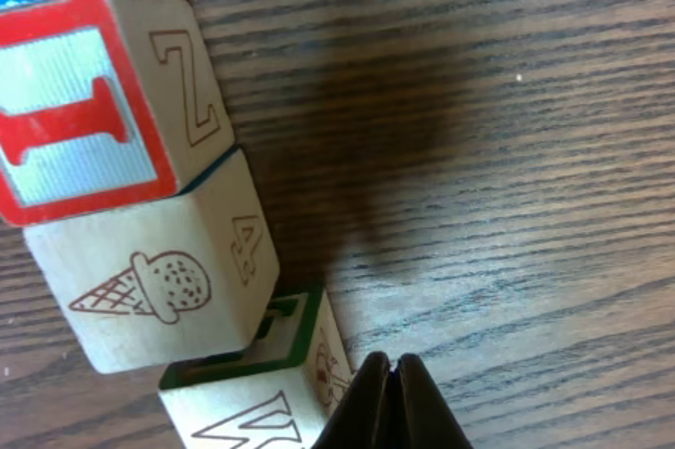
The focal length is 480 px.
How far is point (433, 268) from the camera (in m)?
0.114
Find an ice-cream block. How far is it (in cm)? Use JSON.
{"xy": [159, 266], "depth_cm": 7.9}
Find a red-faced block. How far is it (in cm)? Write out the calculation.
Pixel: (70, 79)
Opposite edges: (53, 2), (100, 210)
Size in pixels = sqrt((100 - 53)^2 + (210 - 2)^2) = 213 px
Actual size: about 3.0 cm
Distance from the camera = focal length * actual size / size in pixels = 480 * 3.0 / 213 = 6.8 cm
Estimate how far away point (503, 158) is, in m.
0.104
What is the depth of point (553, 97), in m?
0.100
